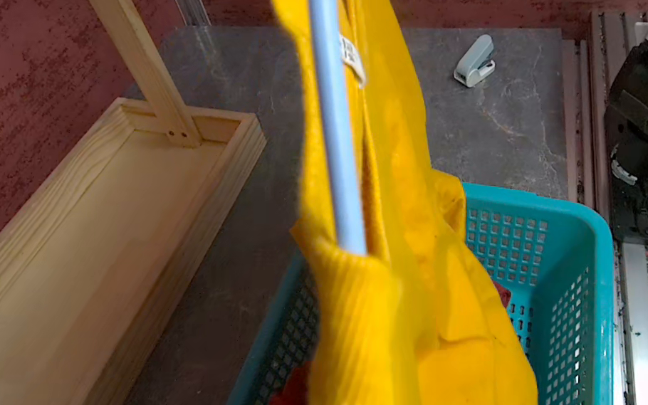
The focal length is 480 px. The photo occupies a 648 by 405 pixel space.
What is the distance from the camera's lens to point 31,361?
55.3 centimetres

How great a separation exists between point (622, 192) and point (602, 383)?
0.271 metres

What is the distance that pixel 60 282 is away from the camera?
0.611 meters

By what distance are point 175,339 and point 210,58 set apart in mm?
503

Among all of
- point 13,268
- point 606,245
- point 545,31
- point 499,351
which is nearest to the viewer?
point 499,351

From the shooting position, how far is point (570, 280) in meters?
0.416

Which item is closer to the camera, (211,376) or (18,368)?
(211,376)

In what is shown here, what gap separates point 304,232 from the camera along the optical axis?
0.076m

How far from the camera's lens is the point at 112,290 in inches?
23.20

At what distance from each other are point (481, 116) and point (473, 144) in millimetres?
53

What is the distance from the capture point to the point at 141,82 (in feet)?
2.116

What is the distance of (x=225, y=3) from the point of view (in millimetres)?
953

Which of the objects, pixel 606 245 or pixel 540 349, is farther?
pixel 540 349

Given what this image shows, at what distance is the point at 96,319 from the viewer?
568mm

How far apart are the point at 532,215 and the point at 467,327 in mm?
175

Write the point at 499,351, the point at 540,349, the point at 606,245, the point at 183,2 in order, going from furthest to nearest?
the point at 183,2 → the point at 540,349 → the point at 606,245 → the point at 499,351

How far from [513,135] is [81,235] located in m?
0.577

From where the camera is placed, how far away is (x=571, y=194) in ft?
1.776

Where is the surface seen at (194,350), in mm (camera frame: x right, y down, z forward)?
(-133, 146, 524)

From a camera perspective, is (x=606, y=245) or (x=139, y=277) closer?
(x=606, y=245)

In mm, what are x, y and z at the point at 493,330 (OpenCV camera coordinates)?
(114, 80, 312)

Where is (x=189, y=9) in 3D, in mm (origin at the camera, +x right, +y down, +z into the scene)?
(-258, -355, 959)

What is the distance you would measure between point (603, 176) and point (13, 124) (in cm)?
75.4
